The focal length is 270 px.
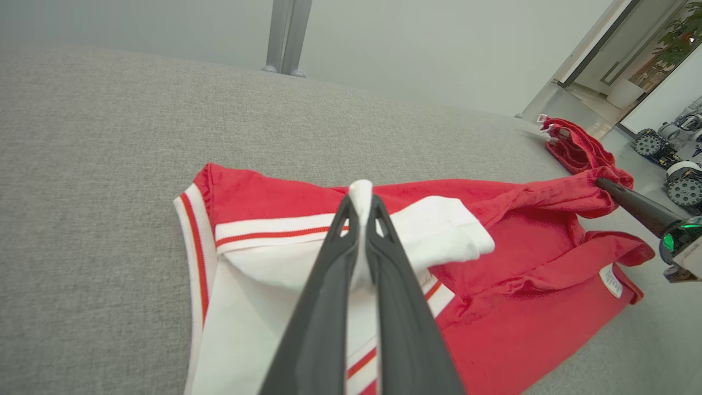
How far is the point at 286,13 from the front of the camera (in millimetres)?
565

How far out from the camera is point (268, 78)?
0.328m

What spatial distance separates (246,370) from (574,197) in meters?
0.324

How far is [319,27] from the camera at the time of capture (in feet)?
1.990

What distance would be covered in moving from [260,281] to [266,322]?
0.068 ft

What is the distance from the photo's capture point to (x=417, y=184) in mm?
239

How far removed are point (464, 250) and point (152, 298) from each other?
161mm

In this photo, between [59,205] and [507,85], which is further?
[507,85]

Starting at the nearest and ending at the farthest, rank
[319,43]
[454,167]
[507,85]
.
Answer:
[454,167], [319,43], [507,85]

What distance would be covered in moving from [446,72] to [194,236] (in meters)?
0.854

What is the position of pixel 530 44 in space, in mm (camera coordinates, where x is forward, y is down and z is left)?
(840, -465, -573)

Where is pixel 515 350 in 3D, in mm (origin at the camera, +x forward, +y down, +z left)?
(179, 110, -112)

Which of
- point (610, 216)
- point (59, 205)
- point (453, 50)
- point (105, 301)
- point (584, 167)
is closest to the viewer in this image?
point (105, 301)

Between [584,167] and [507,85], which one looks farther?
[507,85]

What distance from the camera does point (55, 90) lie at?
20.1 centimetres

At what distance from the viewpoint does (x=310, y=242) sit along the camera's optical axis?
0.154 metres

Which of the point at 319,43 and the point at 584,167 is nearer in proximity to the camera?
the point at 584,167

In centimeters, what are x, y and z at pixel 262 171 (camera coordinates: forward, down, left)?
(20.9, -1.4, 6.9)

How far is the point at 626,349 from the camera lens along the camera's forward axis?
0.227 meters

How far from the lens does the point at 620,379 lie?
0.205m

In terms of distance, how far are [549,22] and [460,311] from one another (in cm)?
101.6

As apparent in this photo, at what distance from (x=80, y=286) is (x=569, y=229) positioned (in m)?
0.410

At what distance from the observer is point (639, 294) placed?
26.3 centimetres
